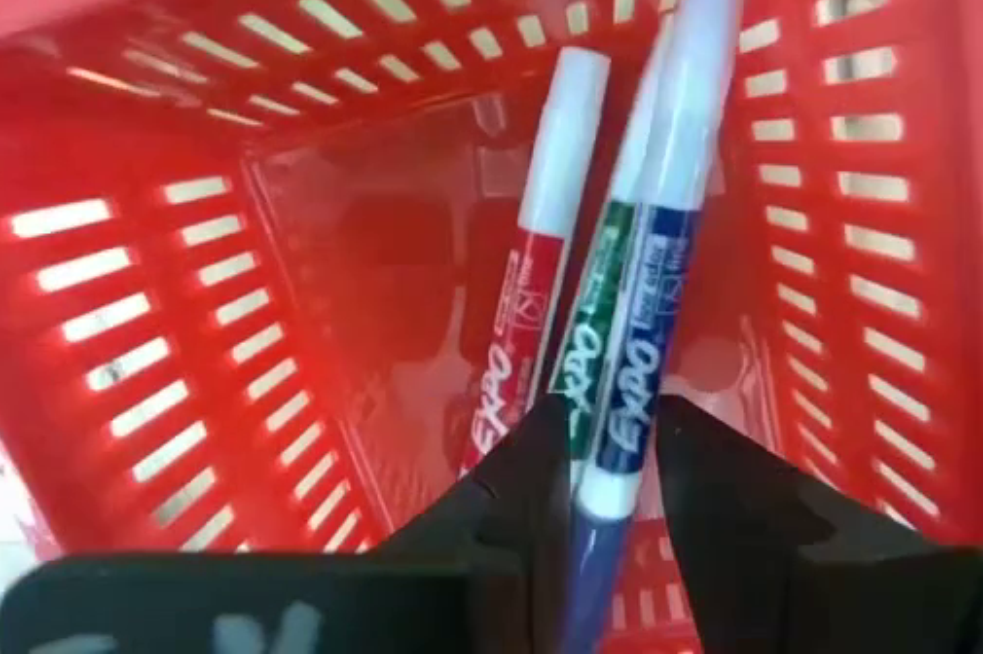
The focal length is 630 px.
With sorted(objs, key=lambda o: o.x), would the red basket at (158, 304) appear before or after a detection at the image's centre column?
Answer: before
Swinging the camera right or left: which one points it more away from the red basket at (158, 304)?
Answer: right
